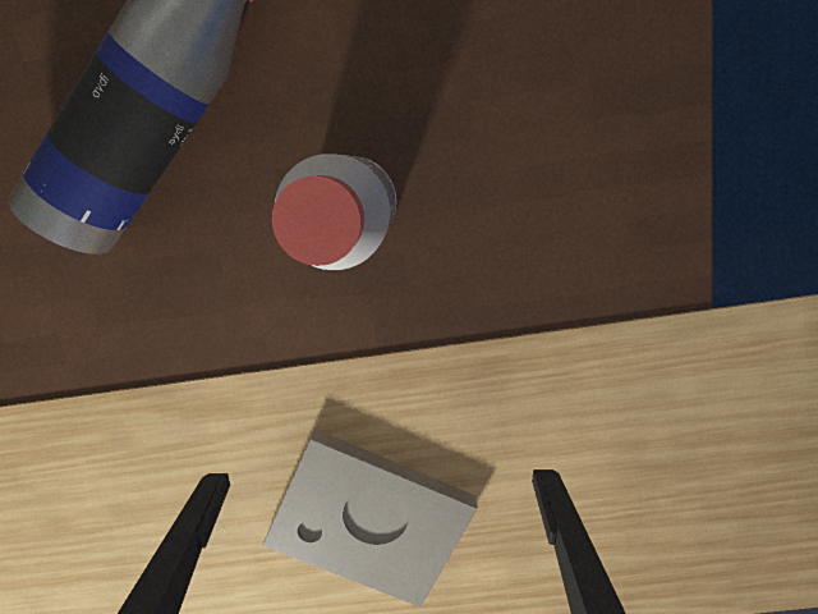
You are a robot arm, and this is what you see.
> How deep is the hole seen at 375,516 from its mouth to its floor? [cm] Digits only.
0.3
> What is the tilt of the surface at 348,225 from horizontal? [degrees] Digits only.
0
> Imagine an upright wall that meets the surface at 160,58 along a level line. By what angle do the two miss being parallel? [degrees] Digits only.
72
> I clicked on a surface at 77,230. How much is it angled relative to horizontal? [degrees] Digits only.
40
